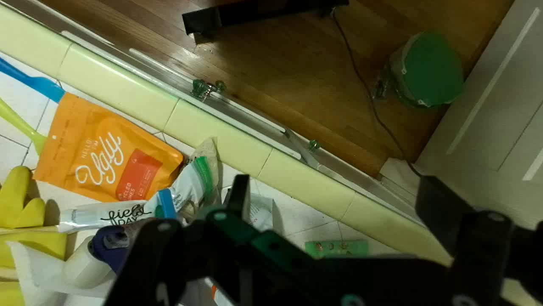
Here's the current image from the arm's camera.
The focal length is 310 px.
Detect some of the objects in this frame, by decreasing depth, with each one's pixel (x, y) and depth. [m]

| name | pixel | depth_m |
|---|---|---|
| green bucket | [426, 72] | 1.164 |
| white door | [488, 147] | 1.061 |
| green glass knob | [200, 87] | 0.597 |
| yellow rubber glove | [54, 244] | 0.446 |
| orange pouch | [90, 150] | 0.434 |
| white bottle | [82, 270] | 0.432 |
| green plastic utensil | [6, 112] | 0.431 |
| blue plastic utensil | [45, 86] | 0.430 |
| yellow rubber glove | [14, 213] | 0.424 |

